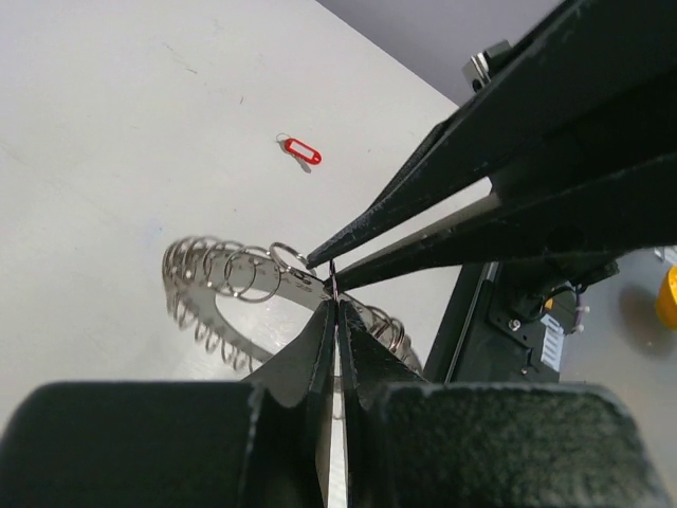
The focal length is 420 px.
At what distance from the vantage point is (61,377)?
314 millimetres

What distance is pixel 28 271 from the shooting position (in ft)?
1.107

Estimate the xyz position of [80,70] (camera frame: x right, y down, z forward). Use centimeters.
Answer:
(-28.1, -20.6, 44.4)

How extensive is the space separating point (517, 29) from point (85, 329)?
2.311 feet

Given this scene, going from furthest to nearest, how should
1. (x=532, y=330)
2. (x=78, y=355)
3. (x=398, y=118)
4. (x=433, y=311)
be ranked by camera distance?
(x=398, y=118), (x=532, y=330), (x=433, y=311), (x=78, y=355)

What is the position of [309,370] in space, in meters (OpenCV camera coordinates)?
(-0.006, 0.022, 0.084)

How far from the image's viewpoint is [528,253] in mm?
113

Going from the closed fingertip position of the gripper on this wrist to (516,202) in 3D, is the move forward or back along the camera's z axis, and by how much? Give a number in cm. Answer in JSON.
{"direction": "back", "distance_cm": 3.5}

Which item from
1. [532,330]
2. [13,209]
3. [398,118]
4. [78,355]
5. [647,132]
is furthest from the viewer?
[398,118]

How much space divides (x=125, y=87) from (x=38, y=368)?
0.310 m

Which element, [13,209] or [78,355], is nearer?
[78,355]

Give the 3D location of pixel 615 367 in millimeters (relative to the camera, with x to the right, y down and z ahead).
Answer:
(369, 144, 552)

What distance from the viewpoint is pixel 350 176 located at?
1.723 ft

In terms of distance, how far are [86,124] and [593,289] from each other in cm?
68.8

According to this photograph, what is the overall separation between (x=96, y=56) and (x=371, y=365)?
1.737 ft

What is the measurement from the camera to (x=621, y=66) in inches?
3.27

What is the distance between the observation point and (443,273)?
514mm

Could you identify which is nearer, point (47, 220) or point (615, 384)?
point (47, 220)

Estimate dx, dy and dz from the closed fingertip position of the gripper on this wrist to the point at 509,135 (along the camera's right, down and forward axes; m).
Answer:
(0.044, -0.048, -0.045)

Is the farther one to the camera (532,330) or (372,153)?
(372,153)

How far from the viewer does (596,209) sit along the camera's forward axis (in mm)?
99

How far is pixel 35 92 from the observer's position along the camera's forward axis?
1.347 ft

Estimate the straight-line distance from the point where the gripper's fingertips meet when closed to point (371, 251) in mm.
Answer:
337

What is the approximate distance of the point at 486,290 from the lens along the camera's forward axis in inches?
20.44

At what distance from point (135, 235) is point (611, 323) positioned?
0.628 metres

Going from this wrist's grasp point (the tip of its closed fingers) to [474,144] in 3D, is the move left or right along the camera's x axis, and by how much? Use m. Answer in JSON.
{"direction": "right", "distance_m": 0.037}

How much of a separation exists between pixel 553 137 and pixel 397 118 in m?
0.540
